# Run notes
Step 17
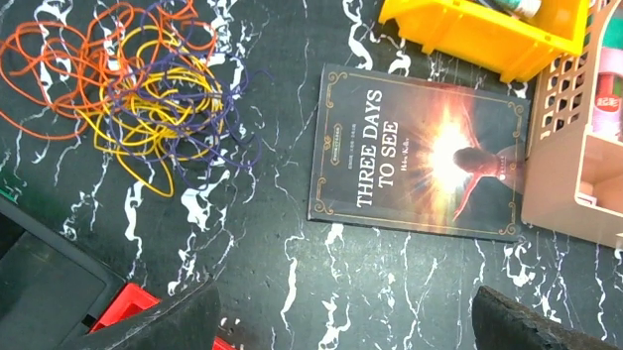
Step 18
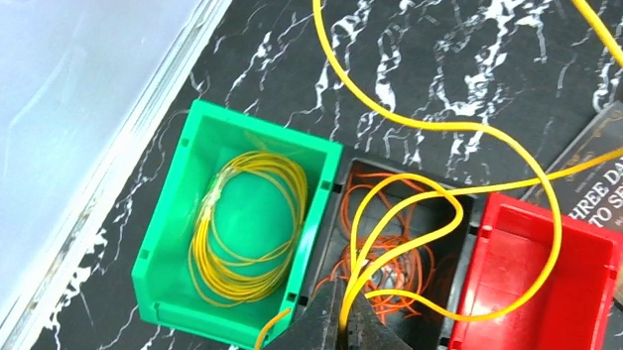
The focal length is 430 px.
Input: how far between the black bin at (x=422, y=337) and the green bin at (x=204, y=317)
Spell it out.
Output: Eighteen centimetres.
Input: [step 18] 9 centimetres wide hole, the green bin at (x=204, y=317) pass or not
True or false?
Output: False.
